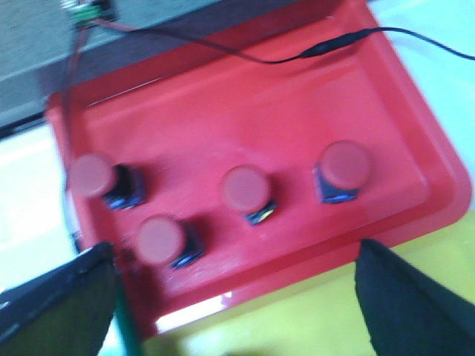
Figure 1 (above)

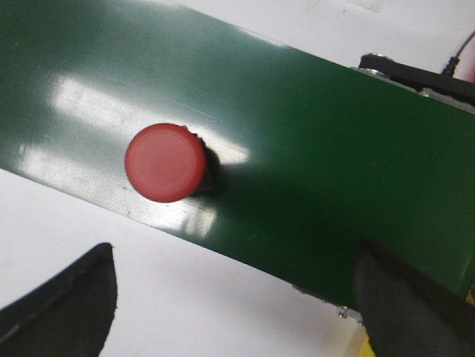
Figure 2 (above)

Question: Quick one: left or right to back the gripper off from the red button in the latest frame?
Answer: right

